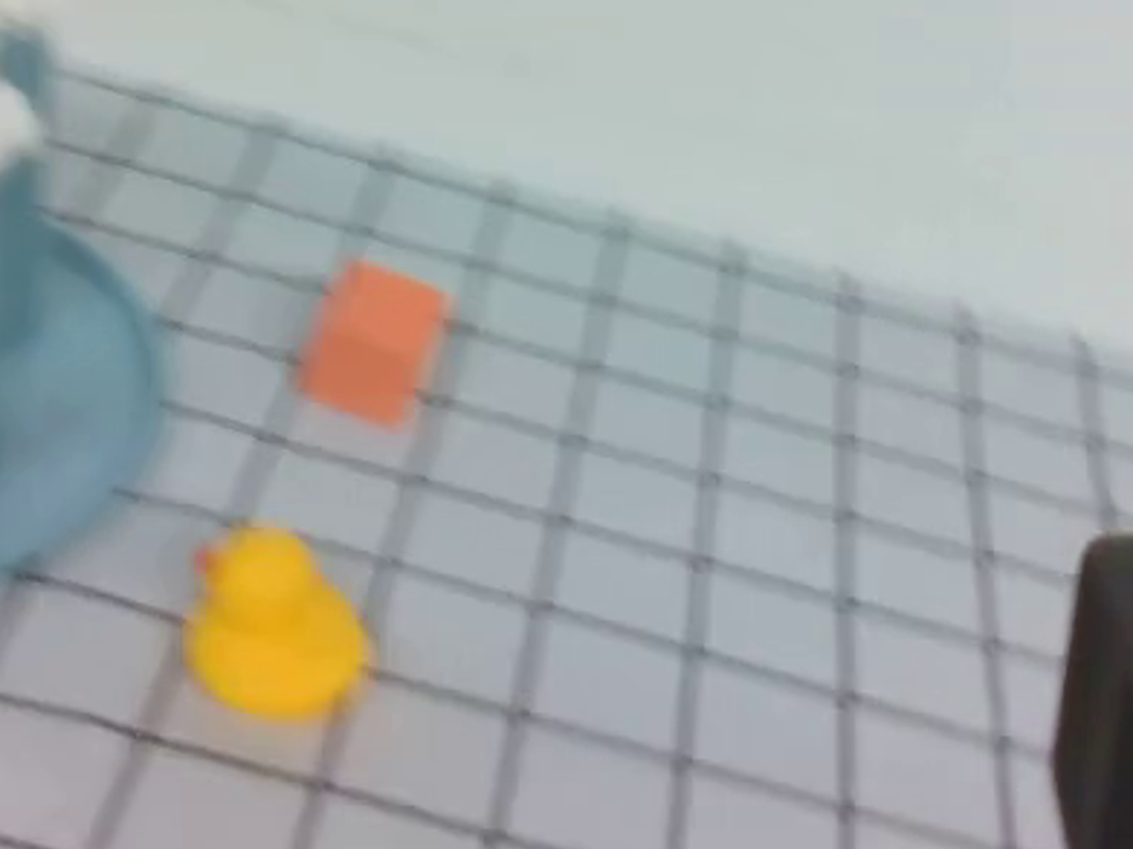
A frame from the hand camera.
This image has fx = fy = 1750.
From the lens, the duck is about 47 cm away.
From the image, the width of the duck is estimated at 4 cm.
